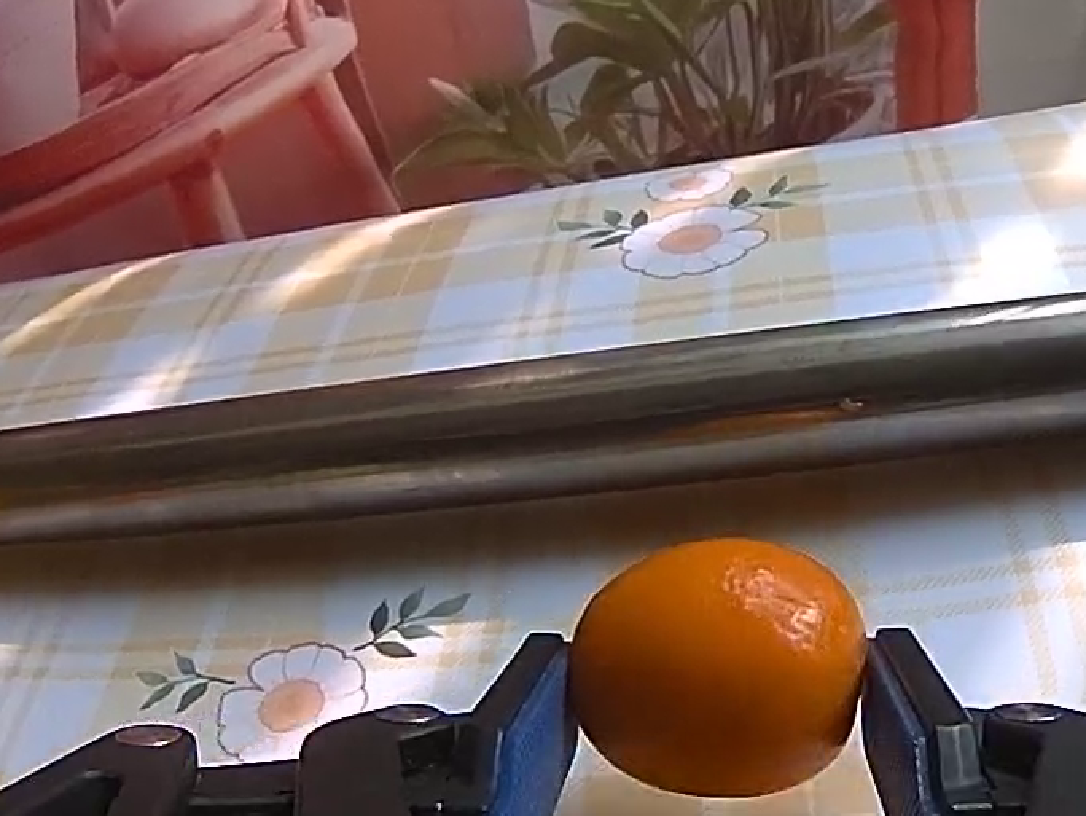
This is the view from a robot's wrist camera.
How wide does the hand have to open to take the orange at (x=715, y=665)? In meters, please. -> 0.034 meters
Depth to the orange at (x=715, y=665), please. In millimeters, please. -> 131 millimeters
